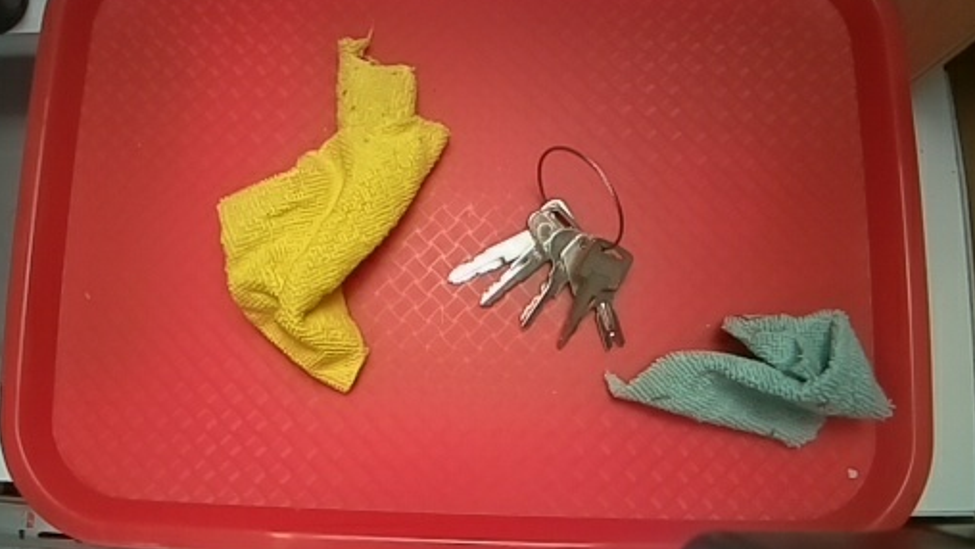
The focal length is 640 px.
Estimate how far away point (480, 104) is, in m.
0.305
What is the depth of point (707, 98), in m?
0.305
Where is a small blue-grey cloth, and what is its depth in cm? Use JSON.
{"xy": [772, 377], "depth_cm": 26.0}
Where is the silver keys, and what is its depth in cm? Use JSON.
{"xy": [561, 269], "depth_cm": 29.6}
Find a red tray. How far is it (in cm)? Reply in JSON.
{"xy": [455, 492], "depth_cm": 29.0}
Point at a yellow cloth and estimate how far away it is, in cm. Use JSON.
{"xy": [325, 231], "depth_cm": 27.4}
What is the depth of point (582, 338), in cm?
29.5
